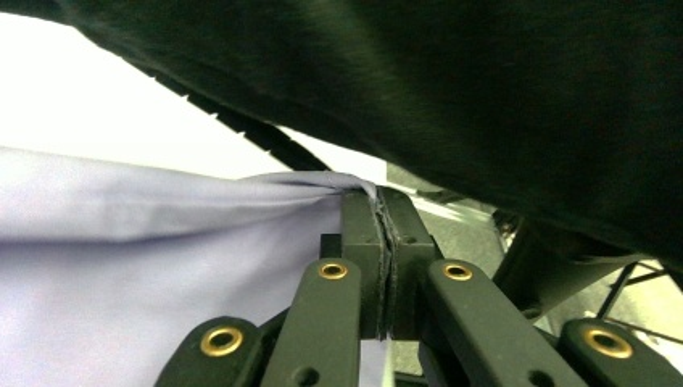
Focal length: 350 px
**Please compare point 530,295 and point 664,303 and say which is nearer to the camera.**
point 530,295

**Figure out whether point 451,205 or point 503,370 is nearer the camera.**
point 503,370

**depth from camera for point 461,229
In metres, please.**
1.23

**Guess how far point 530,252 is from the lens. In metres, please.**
0.26

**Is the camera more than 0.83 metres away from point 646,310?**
Yep

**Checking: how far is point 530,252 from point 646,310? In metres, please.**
1.49

